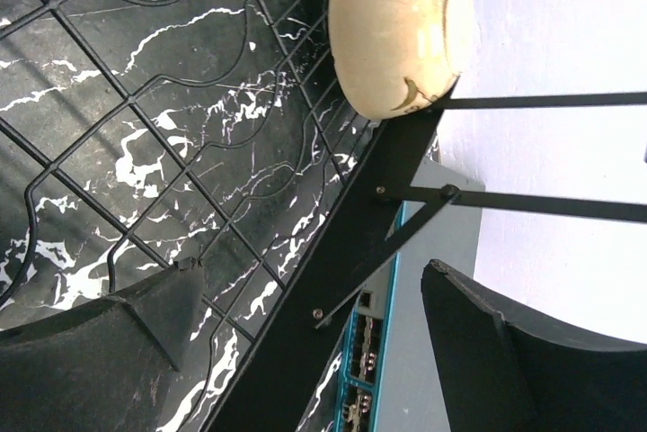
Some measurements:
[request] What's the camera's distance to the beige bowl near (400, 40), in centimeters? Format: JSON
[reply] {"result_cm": 23.0}
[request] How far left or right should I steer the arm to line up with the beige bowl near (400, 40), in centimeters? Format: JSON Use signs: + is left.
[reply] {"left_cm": -5.1}
